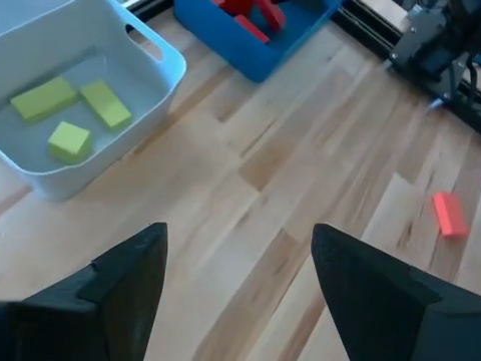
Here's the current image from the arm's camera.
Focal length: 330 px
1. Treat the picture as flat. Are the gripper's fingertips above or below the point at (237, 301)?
above
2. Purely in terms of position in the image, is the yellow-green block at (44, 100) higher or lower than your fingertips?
higher
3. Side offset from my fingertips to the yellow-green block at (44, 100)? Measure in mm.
196 left
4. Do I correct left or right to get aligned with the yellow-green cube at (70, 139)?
left
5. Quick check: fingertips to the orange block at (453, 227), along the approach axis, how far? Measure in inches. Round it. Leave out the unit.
11
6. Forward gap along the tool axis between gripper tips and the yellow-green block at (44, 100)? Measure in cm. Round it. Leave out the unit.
26
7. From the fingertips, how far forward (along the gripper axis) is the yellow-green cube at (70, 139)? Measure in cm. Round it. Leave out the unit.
22
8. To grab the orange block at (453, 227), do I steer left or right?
right
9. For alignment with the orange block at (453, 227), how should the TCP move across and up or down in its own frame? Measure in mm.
307 right, 147 down
